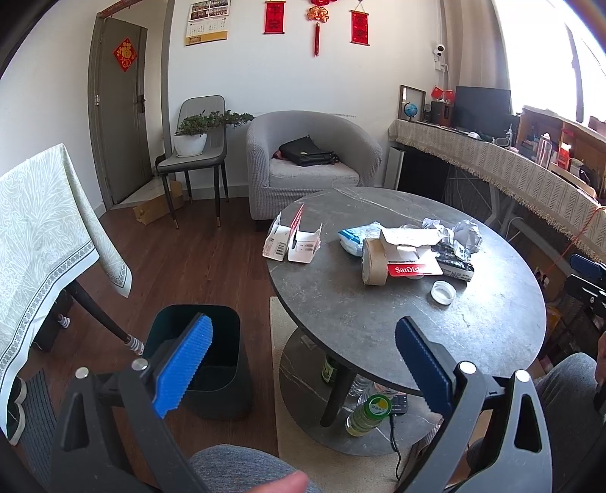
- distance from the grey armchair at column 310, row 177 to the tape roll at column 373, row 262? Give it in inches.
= 38.2
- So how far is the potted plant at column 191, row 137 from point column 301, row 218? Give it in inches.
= 46.5
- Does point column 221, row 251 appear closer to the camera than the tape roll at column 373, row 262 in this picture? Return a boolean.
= false
